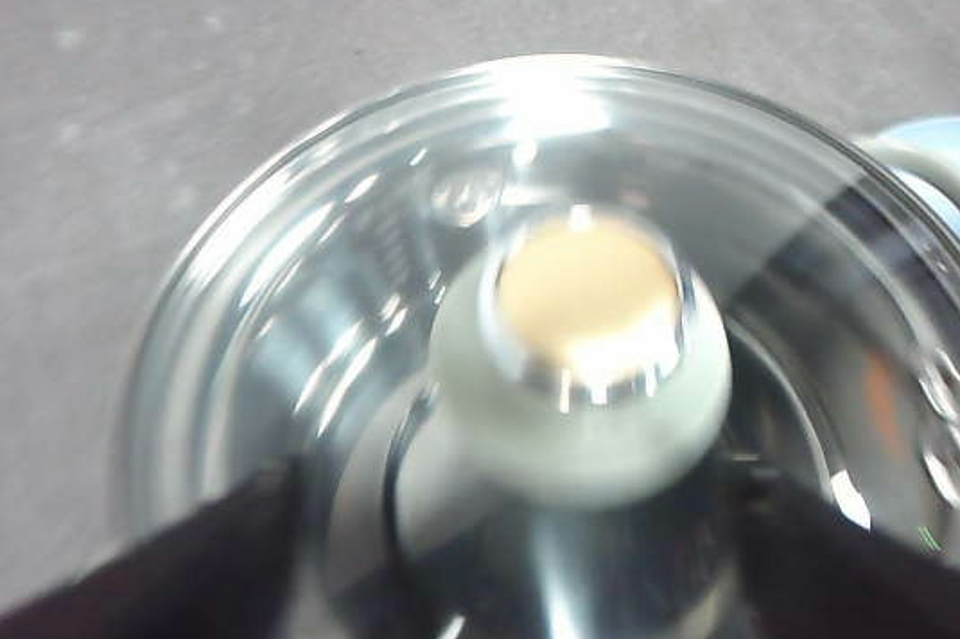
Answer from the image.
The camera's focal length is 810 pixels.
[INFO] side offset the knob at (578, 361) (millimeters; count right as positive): 12
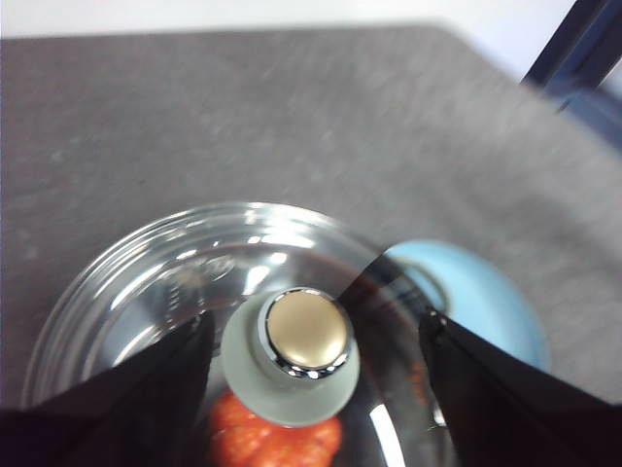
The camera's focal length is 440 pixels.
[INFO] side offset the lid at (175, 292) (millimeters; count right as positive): -96
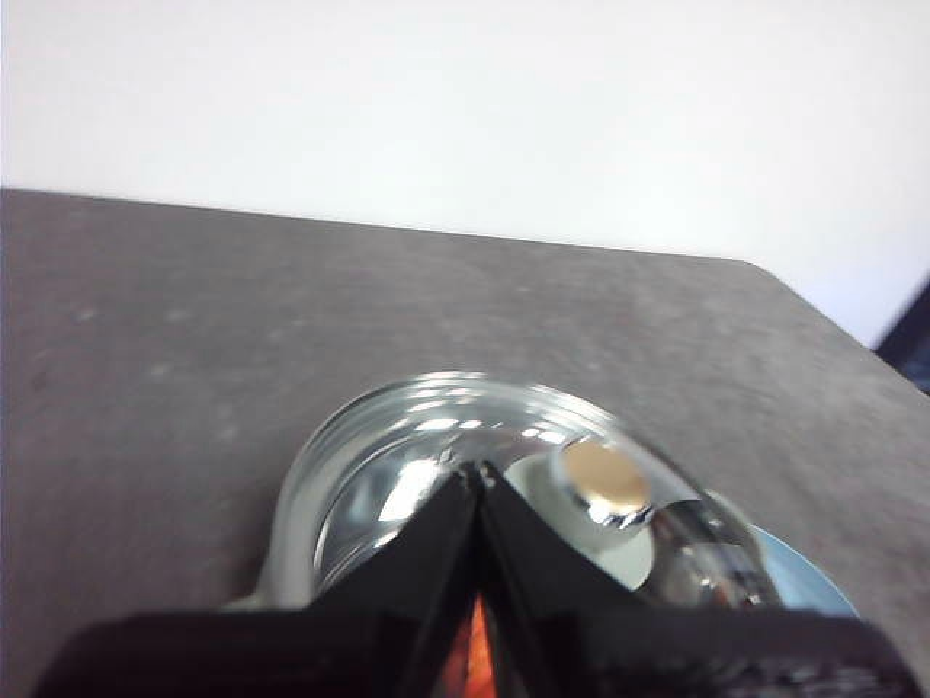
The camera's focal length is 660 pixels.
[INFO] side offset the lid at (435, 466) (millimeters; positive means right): -22
